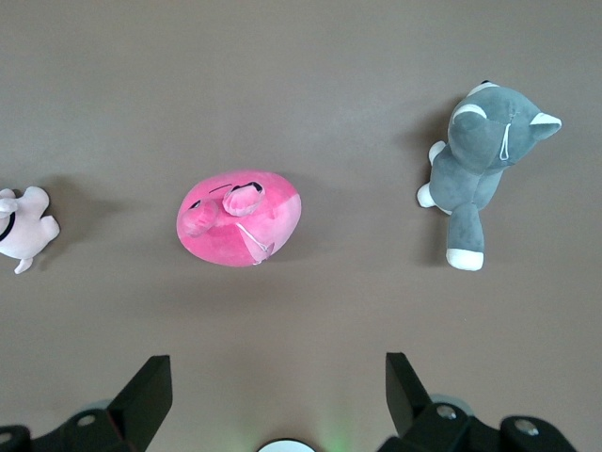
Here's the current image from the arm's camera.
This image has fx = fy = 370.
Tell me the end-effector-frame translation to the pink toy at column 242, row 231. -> 0.068 m left; 0.016 m up; 0.333 m forward.
